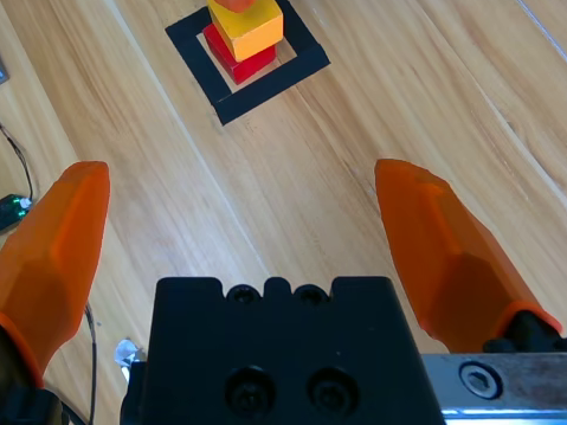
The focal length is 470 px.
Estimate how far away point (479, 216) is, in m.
0.345
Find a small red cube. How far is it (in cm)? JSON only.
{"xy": [239, 70], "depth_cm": 37.2}
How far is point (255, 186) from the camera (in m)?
0.369
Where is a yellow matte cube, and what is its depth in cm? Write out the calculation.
Pixel: (250, 31)
Endpoints: (220, 31), (276, 3)
Apparent span = √((276 − 220)² + (31 − 3)²) = 63 px
Physical span ≈ 4.2 cm
Distance = focal length × physical span ÷ apparent span = 470 × 4.2 ÷ 63 = 31.3 cm
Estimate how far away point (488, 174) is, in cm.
34.9
